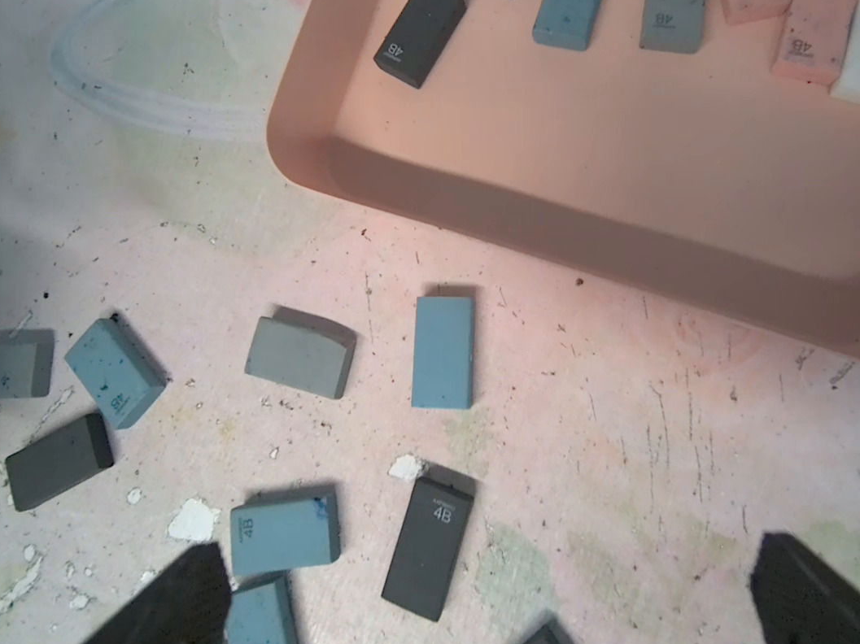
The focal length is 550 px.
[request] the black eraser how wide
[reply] ~0.025 meters
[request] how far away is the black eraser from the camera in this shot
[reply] ~0.221 meters
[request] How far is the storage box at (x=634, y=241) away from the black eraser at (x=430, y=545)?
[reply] ~0.145 meters
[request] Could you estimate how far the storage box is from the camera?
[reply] ~0.240 meters
